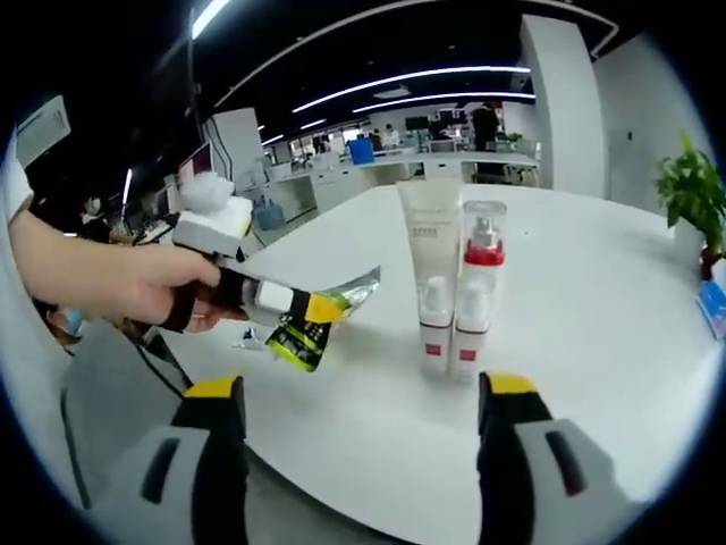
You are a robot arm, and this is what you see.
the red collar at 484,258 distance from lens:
0.18 meters
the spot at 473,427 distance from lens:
0.17 meters
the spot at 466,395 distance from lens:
0.20 meters
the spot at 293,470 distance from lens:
0.16 meters
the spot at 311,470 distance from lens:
0.16 meters
